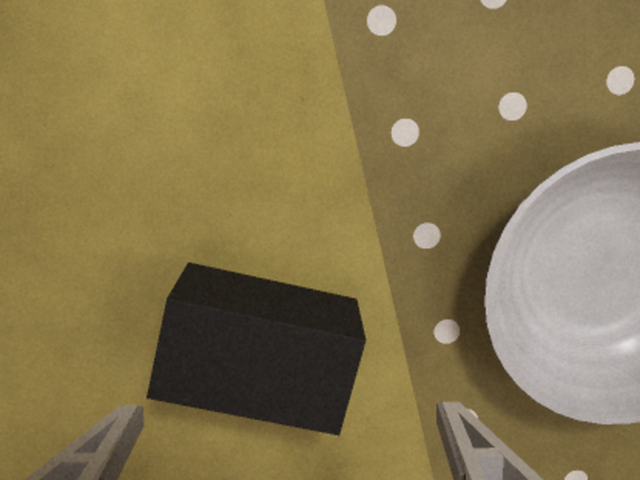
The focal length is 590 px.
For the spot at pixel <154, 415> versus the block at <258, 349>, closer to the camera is the block at <258, 349>.
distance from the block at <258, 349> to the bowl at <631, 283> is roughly 0.18 metres
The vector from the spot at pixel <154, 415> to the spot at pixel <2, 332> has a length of 0.08 metres.
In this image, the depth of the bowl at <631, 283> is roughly 0.28 metres.
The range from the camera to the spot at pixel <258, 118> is 0.26 metres.
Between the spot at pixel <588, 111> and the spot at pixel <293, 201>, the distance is 0.14 metres.
